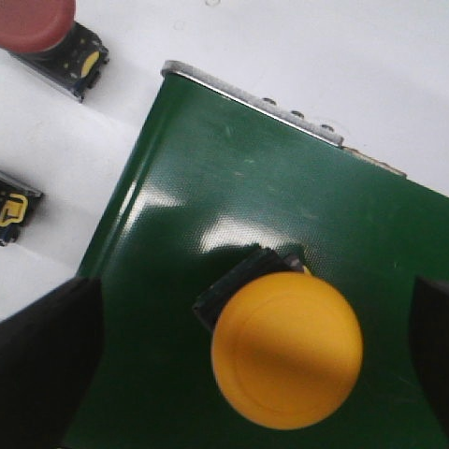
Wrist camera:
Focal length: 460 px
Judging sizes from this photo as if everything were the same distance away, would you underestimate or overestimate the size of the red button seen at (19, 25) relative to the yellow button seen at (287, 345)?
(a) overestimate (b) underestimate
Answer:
(b)
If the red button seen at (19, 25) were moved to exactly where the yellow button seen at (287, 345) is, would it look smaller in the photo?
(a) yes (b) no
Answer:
(b)
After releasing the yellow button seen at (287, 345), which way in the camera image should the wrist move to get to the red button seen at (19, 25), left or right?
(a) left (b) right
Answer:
(a)
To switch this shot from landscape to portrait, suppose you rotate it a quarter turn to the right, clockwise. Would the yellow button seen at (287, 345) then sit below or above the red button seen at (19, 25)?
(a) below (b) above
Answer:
(a)
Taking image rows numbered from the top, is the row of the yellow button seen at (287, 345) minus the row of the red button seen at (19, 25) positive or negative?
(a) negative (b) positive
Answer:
(b)
